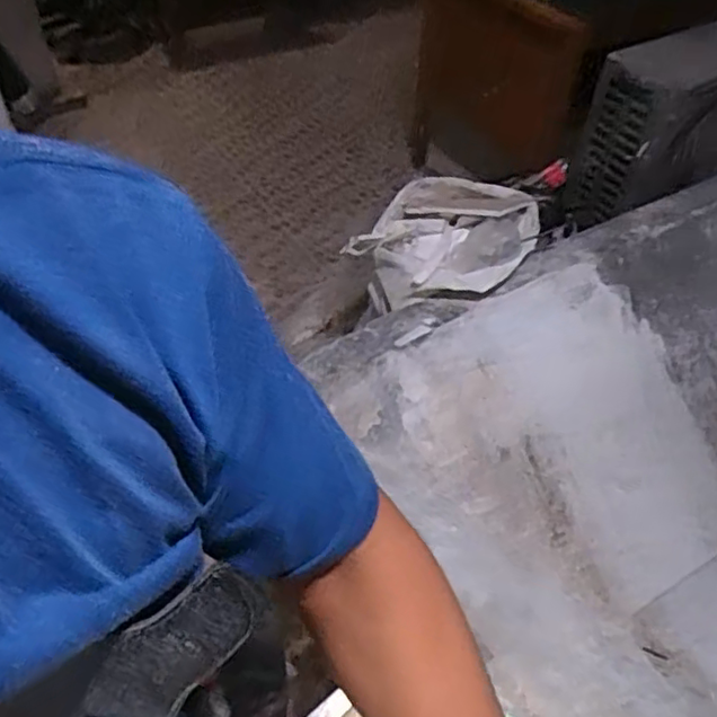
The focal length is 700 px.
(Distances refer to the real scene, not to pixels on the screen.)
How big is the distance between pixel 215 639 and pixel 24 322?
152 millimetres

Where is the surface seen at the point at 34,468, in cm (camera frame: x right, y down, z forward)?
(-10.8, 3.7, 23.3)

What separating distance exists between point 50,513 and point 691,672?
67.39 inches

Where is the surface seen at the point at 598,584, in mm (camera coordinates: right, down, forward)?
(488, 460, 1423)

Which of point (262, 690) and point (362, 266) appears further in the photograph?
point (362, 266)

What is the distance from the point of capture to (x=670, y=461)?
1.523m

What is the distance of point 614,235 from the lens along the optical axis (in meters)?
1.525

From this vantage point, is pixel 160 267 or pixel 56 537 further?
pixel 160 267

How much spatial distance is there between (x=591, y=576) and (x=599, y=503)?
5.83 inches

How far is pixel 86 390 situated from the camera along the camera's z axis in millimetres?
257

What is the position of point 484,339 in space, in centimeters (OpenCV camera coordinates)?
(24.8, -3.7, 137.7)

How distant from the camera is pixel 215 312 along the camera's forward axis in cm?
29.0

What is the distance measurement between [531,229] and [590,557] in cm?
68.0

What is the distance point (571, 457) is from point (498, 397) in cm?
21.1

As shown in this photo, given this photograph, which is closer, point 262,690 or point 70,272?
point 70,272

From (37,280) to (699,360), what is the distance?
158.7cm

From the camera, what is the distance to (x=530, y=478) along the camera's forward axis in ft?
4.618

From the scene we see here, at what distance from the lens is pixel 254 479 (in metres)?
0.334

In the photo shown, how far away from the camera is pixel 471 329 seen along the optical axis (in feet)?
4.496

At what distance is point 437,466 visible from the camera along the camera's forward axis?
133.9cm

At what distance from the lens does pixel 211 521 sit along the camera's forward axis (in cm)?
33.3

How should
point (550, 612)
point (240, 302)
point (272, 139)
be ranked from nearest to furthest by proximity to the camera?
1. point (240, 302)
2. point (550, 612)
3. point (272, 139)

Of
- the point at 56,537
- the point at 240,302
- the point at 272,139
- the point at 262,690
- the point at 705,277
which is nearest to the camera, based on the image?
the point at 56,537
